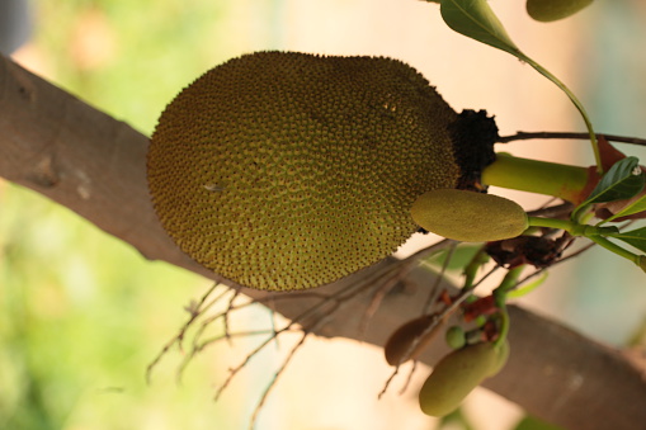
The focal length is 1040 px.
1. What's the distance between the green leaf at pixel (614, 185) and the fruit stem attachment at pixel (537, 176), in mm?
105 mm
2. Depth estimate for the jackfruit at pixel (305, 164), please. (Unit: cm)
86.1 cm
